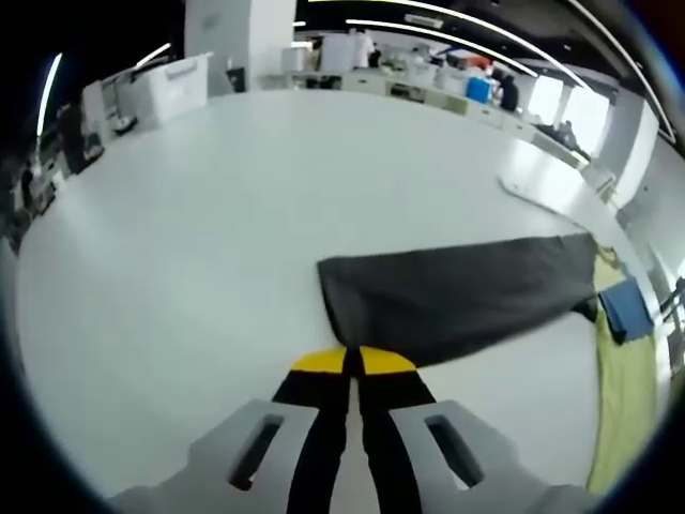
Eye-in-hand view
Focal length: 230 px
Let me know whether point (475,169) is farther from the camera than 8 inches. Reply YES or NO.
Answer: YES
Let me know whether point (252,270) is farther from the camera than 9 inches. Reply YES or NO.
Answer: NO
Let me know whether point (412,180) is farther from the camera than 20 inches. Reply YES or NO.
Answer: NO
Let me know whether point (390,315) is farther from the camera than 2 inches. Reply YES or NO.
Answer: YES
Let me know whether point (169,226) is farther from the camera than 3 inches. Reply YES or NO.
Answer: YES
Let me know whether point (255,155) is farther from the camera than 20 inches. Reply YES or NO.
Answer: NO
